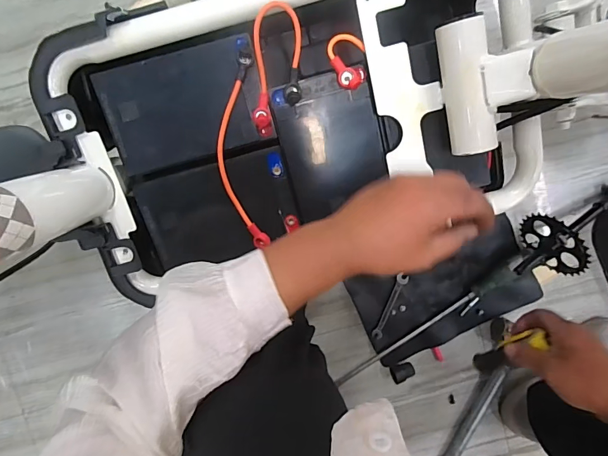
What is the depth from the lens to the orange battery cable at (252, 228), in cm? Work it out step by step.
Edge pixels: (238, 39), (258, 248)
True size across the view ≈ 19.9 cm
Apparent size = sqrt((258 - 238)^2 + (248 - 39)^2) = 210 px
Focal length ≈ 390 px
Depth = focal length * true size / apparent size = 390 * 19.9 / 210 = 37.0 cm
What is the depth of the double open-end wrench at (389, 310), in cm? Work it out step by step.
Edge pixels: (404, 274), (373, 340)
True size across the view ≈ 12.1 cm
Apparent size = sqrt((404 - 373)^2 + (340 - 274)^2) = 73 px
Depth = focal length * true size / apparent size = 390 * 12.1 / 73 = 64.6 cm
